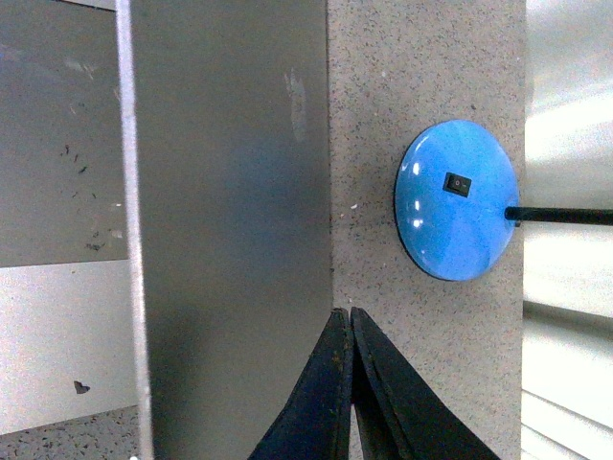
**Say the depth of pixel (383, 425).
A) 3 inches B) 5 inches C) 8 inches D) 13 inches**
A

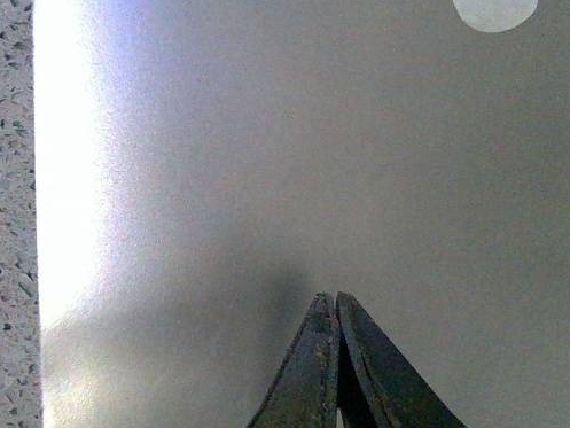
**Say the depth of pixel (130, 340).
A) 4 inches B) 7 inches**
A

